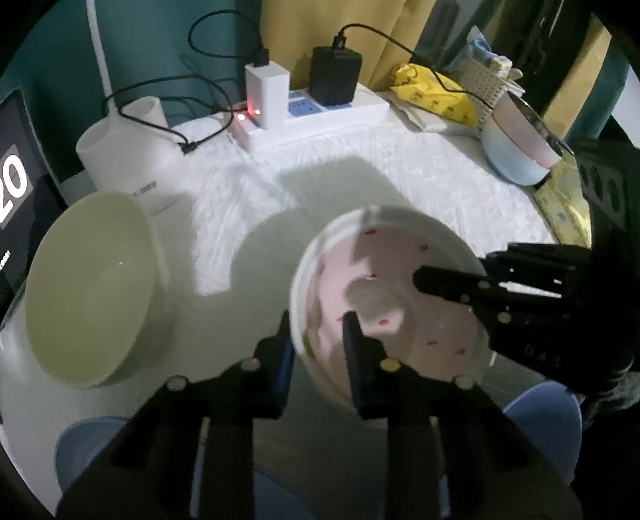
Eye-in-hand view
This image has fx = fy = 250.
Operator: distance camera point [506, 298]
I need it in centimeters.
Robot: 9.0 cm.
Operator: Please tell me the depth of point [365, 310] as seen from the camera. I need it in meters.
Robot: 0.161 m.
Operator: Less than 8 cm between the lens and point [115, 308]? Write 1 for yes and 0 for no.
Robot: 0
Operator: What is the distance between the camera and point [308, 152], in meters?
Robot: 0.229 m.
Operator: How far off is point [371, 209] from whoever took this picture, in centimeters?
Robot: 13.5 cm.
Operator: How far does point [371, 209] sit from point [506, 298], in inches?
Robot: 3.4 in.
